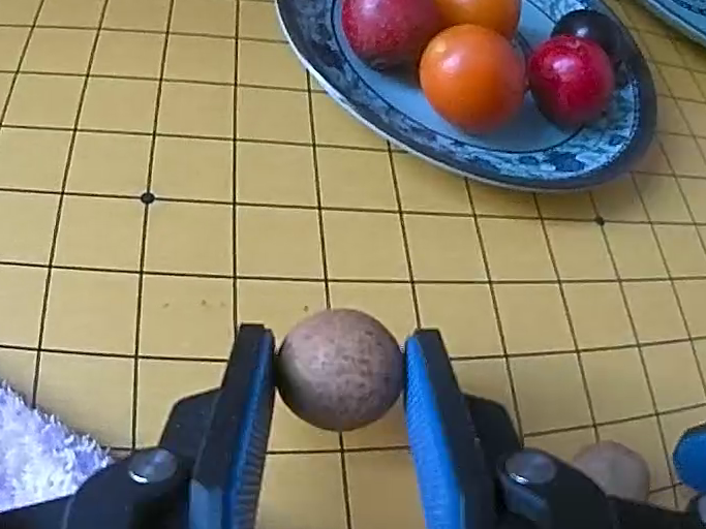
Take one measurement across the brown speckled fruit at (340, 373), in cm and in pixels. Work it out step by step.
Physical span ≈ 2.3 cm
Edges: (340, 309), (340, 430)
Span in the image = 430 − 309 = 121 px
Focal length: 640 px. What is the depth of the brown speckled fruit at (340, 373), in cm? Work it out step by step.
Depth = focal length × physical span ÷ span in the image = 640 × 2.3 ÷ 121 = 12.2 cm
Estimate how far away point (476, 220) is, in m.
0.18
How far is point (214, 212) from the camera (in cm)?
16.7
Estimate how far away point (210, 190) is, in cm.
17.1
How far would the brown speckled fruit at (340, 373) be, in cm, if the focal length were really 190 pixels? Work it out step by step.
Depth = focal length × physical span ÷ span in the image = 190 × 2.3 ÷ 121 = 3.6 cm
